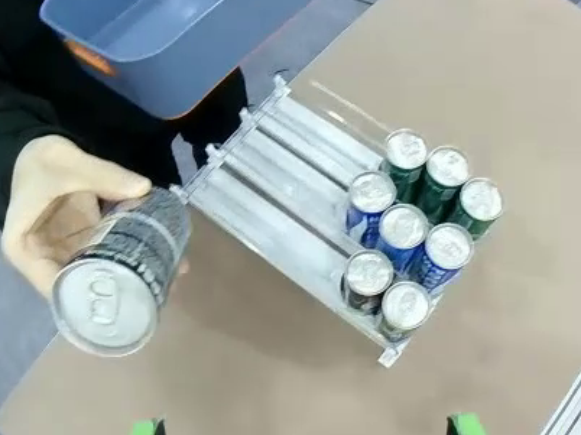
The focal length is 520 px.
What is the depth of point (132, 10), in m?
0.538
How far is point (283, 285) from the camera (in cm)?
68.5
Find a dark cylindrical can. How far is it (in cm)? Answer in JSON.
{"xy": [403, 149], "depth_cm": 57.7}
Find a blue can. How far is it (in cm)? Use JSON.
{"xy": [445, 253], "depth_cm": 53.8}
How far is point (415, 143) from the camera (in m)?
0.579
